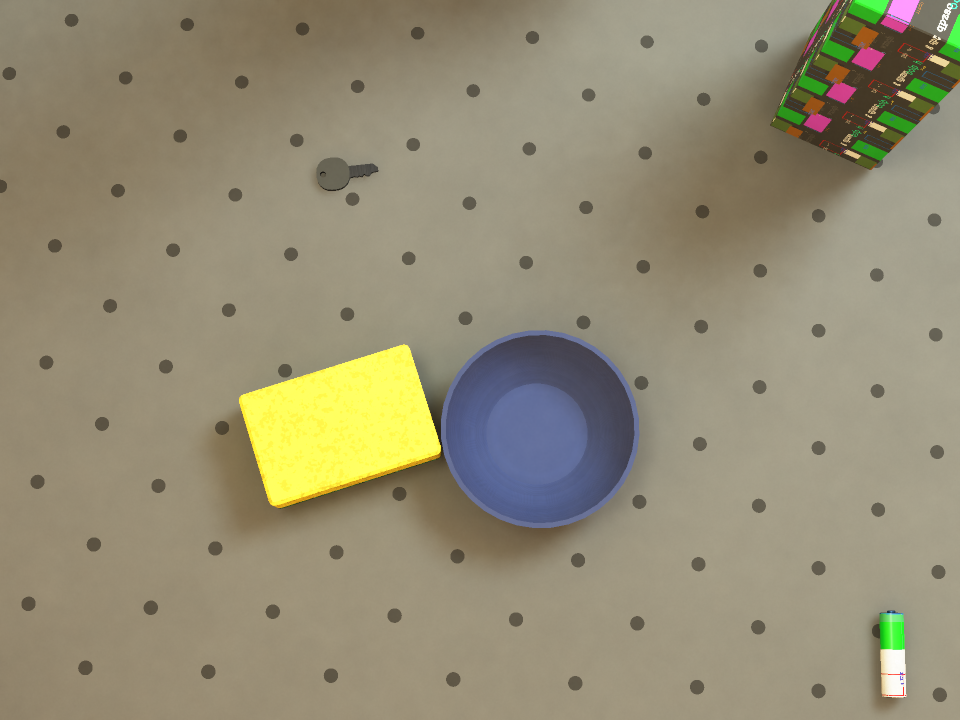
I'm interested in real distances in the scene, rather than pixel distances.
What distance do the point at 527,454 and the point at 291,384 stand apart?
15.1 cm

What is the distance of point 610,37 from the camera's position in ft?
3.281

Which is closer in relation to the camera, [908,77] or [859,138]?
[908,77]

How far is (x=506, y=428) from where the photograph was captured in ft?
3.142

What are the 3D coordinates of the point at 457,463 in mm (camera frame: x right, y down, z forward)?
(-13, 62, 928)

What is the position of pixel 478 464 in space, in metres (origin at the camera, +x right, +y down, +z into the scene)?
(-0.001, 0.064, 0.945)

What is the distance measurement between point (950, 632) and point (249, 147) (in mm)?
529

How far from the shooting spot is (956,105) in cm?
99.8

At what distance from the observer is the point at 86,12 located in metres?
0.996

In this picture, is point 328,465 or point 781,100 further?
point 781,100

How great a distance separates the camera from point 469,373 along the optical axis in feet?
3.065

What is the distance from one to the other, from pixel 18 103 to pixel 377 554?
1.200 ft

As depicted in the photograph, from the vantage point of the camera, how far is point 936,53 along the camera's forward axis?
79.8 centimetres

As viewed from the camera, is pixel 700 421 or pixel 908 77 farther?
pixel 700 421

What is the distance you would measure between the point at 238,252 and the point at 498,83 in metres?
0.198

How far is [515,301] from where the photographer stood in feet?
3.194

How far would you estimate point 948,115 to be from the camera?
997 millimetres

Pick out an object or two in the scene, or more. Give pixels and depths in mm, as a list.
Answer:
- key [340, 173]: 980 mm
- battery [892, 654]: 932 mm
